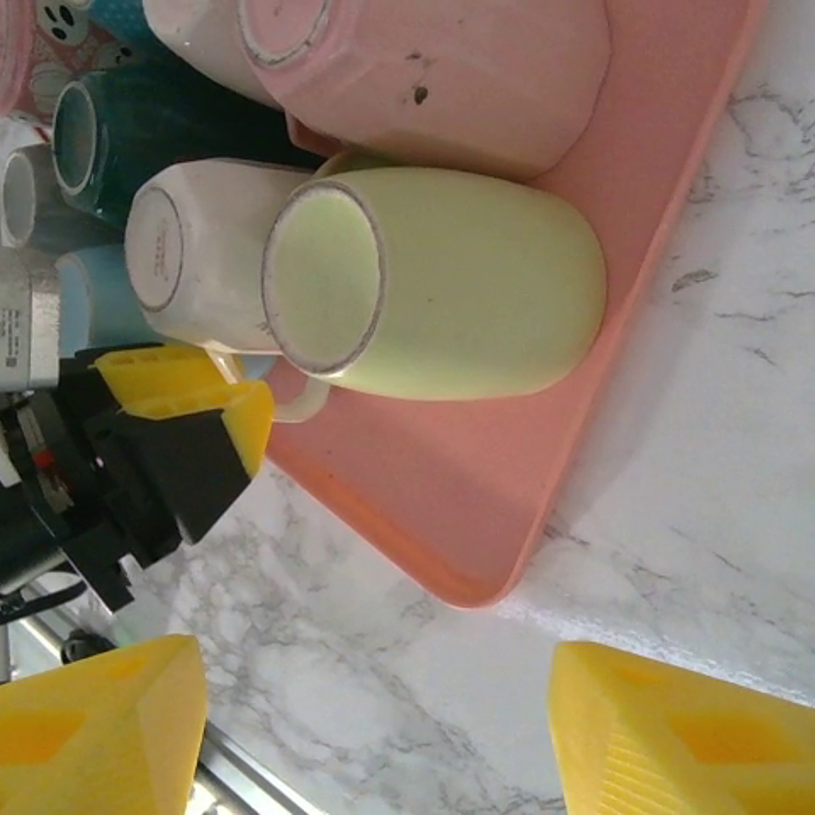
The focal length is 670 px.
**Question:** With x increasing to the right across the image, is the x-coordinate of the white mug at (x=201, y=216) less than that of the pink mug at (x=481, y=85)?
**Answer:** yes

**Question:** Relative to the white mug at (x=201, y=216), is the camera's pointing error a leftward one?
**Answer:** no

